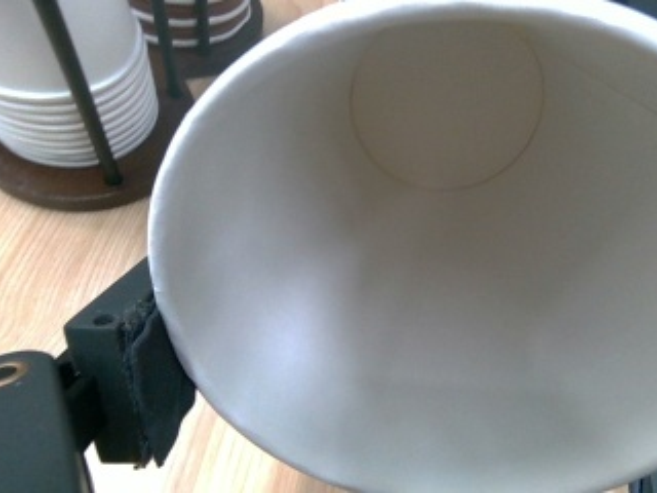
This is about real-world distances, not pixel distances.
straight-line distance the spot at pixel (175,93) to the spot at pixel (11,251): 0.11 m
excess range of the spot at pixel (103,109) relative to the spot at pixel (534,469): 0.14 m
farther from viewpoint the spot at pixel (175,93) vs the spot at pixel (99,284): the spot at pixel (175,93)
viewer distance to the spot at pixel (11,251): 0.21 m
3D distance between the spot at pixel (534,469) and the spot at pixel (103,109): 0.21 m
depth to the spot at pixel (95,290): 0.21 m
